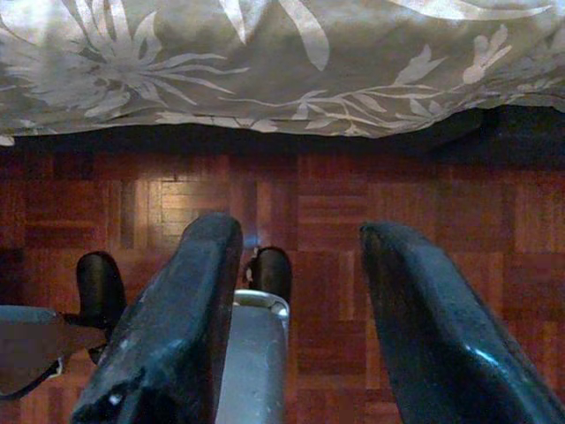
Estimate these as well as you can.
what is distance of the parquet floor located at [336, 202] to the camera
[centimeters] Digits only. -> 70.5
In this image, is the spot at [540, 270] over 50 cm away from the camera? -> yes
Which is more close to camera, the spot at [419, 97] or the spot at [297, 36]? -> spot at [297, 36]
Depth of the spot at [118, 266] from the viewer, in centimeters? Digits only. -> 67.9
